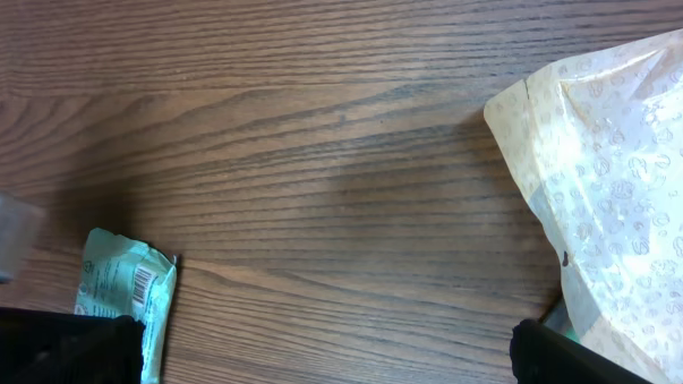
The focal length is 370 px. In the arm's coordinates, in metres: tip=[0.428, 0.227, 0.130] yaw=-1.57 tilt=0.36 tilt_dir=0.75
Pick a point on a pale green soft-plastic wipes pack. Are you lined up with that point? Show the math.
Pale green soft-plastic wipes pack: pixel (129, 273)
Going straight down, the gripper lands at: (392, 225)
Error right in the picture ~ -0.185 m
Error up in the picture ~ -0.045 m
Picture right, in the arm's axes = (cos(yaw), sin(yaw)) = (cos(-1.57), sin(-1.57)) = (0.001, -1.000)
Picture up, in the arm's axes = (-sin(yaw), cos(yaw)) = (1.000, 0.001)
Move = error right * picture right + error up * picture up = -0.185 * (0.001, -1.000) + (-0.045) * (1.000, 0.001) = (-0.045, 0.185) m
Target = tip + move = (0.428, 0.227) + (-0.045, 0.185) = (0.383, 0.412) m
Length of the move = sqrt((-0.045)**2 + 0.185**2) = 0.190 m
Lined up (within 0.02 m)? 0.190 >= 0.02, so no
